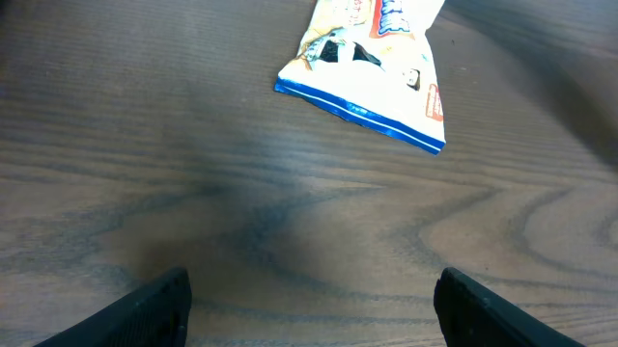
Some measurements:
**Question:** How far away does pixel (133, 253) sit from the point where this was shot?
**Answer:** 167 mm

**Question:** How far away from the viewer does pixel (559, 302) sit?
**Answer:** 234 mm

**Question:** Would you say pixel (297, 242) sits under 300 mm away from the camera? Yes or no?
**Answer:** yes

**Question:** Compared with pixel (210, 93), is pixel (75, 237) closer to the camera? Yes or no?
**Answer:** yes

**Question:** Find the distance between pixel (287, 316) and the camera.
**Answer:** 177 mm

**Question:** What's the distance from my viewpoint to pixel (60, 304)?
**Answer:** 150 mm

